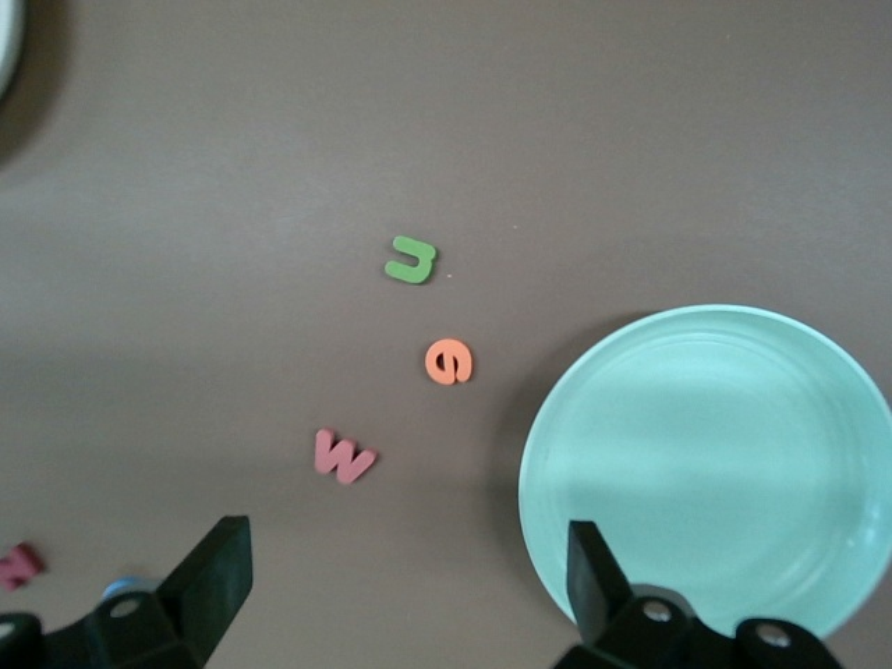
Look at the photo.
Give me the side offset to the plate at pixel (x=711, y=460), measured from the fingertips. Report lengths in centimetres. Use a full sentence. Lining my fingers up with the plate at pixel (x=711, y=460) takes a sideways move of 15.8 centimetres right.
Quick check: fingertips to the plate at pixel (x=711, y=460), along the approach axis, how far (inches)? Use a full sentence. Depth-wise, along the approach, the plate at pixel (x=711, y=460) lies in front of the fingers by 5.2 inches.
